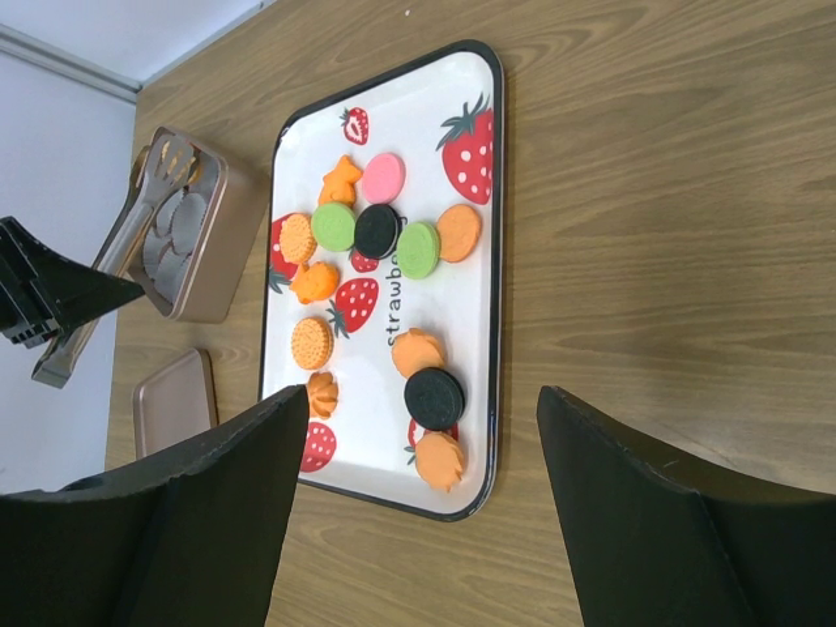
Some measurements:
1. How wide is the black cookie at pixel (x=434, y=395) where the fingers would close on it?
1.8 inches
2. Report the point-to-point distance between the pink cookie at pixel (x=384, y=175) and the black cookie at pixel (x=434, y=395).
7.6 inches
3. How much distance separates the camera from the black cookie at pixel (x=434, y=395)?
14.3 inches
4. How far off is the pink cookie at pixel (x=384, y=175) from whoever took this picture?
17.0 inches
